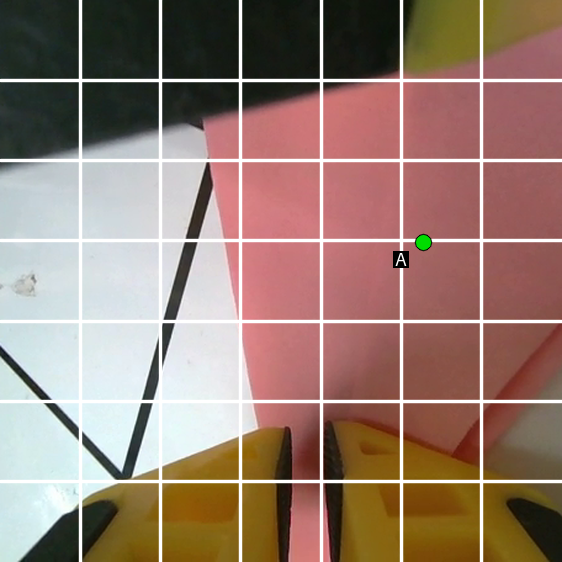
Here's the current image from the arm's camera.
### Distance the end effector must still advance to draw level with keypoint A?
0.3 inches.

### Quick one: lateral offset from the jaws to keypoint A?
Right by 0.8 inches.

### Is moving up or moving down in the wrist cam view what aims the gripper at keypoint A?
Up.

